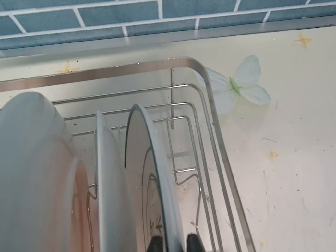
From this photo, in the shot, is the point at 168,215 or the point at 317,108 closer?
the point at 168,215

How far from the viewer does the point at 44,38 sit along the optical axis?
36.5cm

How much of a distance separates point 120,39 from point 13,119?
298 mm

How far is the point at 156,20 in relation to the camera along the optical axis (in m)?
0.358

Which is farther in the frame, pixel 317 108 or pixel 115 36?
pixel 115 36

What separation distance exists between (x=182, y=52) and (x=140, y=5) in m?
0.092

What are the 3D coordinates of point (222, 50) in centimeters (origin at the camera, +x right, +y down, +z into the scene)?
(8.9, -11.4, 34.7)

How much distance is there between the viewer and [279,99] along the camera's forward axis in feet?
1.032

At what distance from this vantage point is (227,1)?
0.343 metres

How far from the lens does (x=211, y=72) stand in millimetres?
332

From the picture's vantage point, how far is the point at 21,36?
0.356 metres

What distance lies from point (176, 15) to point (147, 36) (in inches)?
2.29

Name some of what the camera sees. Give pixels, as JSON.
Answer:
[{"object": "end plate", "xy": [141, 159]}]

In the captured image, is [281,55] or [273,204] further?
[281,55]

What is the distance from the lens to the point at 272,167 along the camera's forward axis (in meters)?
0.281

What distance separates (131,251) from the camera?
0.110 m

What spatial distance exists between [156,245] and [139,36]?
1.129 ft

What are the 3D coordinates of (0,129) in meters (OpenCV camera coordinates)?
(-0.072, 0.001, 0.095)
